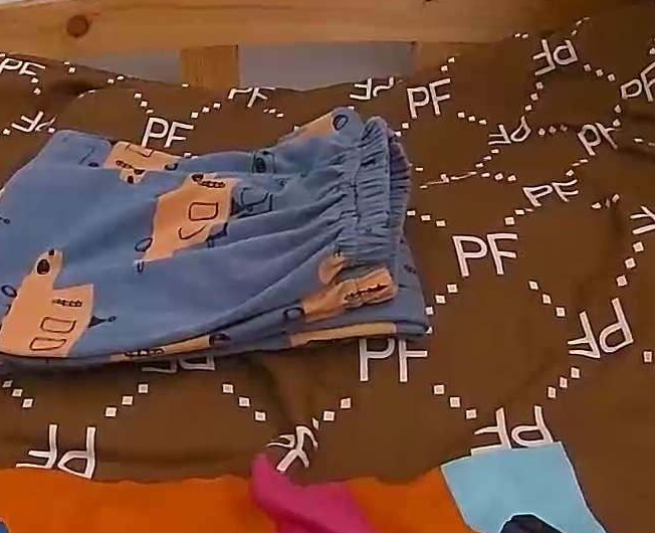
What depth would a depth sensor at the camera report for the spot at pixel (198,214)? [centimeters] 36.3 centimeters
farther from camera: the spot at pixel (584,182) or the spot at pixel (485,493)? The spot at pixel (584,182)
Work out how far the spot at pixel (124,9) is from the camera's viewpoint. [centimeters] 56.9 centimeters
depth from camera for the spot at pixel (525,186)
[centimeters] 40.7 centimeters
